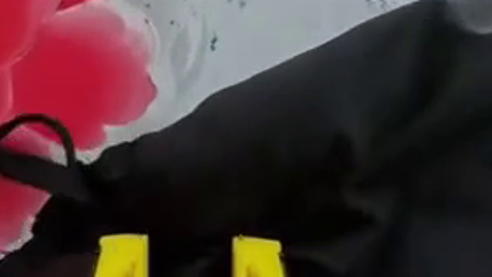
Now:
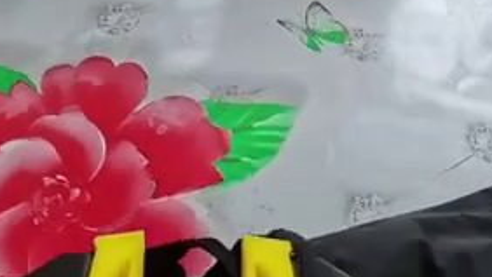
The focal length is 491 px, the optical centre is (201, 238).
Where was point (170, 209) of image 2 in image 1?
[84, 23]
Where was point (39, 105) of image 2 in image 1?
out of view
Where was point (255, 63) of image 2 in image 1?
out of view
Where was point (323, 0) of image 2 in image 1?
out of view
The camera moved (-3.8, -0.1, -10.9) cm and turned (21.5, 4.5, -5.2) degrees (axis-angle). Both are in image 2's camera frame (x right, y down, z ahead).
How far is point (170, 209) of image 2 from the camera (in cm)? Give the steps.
In image 1: (84, 23)
Lens distortion: too large to triangulate
Estimated depth ≈ 31.7 cm
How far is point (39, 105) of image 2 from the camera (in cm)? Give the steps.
In image 1: out of view, so can't triangulate
Estimated depth ≈ 34.4 cm
